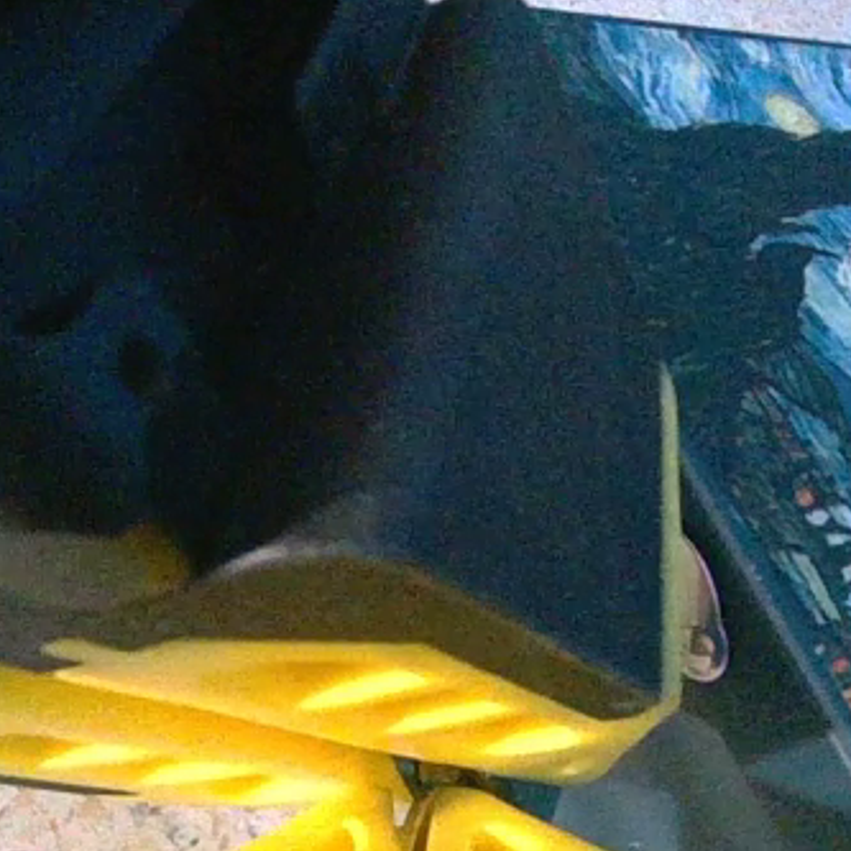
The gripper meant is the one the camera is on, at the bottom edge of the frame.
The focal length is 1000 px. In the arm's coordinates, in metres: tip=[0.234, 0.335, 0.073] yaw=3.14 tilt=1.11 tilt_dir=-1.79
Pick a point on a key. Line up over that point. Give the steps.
Key: pixel (410, 793)
Going straight down, the gripper lands at: (422, 849)
Offset right in the image ≈ -0.004 m
Offset up in the image ≈ 0.002 m
Image right, in the arm's axes = (cos(yaw), sin(yaw)) = (cos(3.14), sin(3.14)) = (-1.000, 0.002)
Image up, in the arm's axes = (-sin(yaw), cos(yaw)) = (-0.002, -1.000)
Move = offset right · image right + offset up · image up = -0.004 · (-1.000, 0.002) + 0.002 · (-0.002, -1.000) = (0.004, -0.002) m
New position = tip + move = (0.234, 0.335) + (0.004, -0.002) = (0.238, 0.333) m
Length of the move = √(0.004² + (-0.002)²) = 0.004 m
Lined up to begin with (within 0.02 m)? 0.004 < 0.02, so yes
